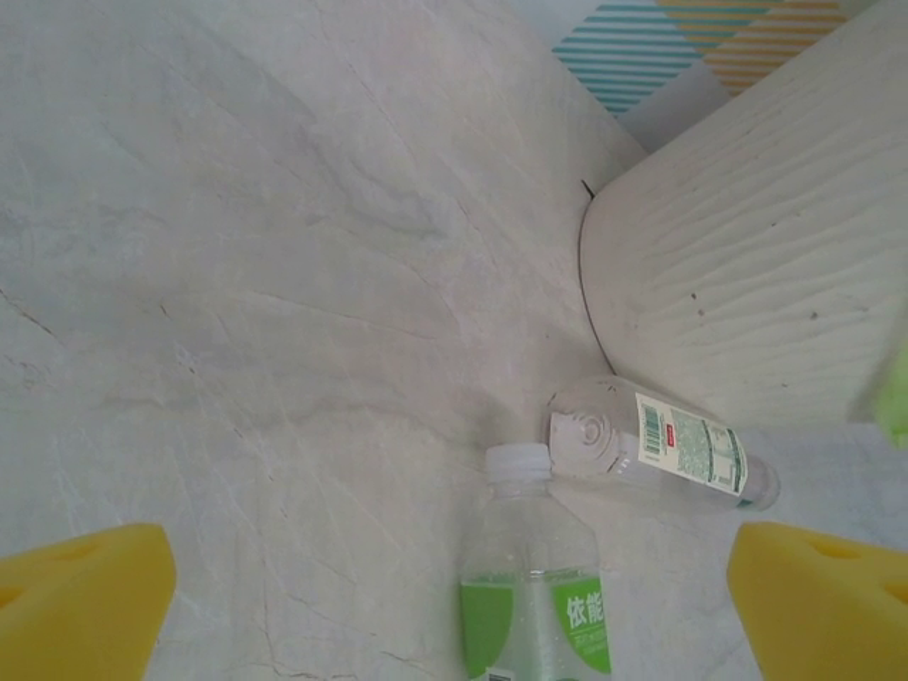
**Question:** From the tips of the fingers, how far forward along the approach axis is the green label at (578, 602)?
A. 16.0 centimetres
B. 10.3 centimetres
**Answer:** B

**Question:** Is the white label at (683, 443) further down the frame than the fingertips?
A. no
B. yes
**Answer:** A

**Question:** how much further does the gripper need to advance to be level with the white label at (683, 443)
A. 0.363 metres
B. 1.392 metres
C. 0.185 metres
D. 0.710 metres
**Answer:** C

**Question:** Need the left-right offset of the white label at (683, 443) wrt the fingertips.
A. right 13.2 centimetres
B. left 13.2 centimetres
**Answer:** A

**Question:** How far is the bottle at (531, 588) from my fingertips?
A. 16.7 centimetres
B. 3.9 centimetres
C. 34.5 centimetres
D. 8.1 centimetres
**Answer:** A

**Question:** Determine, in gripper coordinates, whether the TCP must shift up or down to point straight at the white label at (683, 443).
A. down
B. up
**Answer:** A

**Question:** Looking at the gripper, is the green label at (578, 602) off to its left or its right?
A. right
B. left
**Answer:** A

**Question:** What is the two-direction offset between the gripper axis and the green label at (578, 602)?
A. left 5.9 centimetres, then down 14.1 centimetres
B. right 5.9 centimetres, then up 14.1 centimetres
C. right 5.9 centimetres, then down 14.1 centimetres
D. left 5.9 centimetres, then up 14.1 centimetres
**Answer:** C

